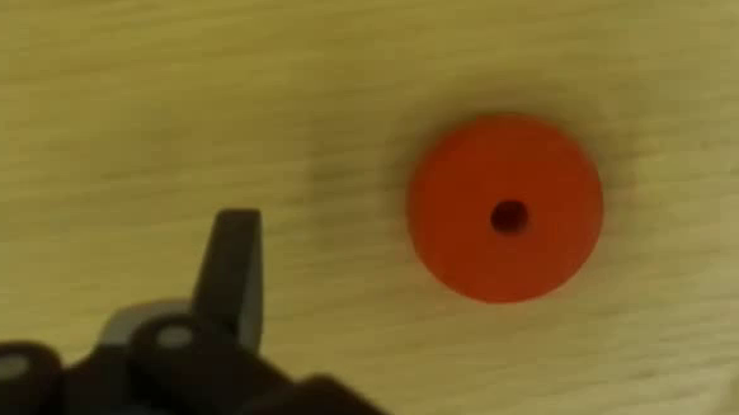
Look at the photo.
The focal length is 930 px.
Is the width of the orange token too great for fingers that open to 2 inches?
[a] No
[b] Yes
a
Does the orange token have to shift right or left so it's in the horizontal middle of the photo?
[a] right
[b] left
b
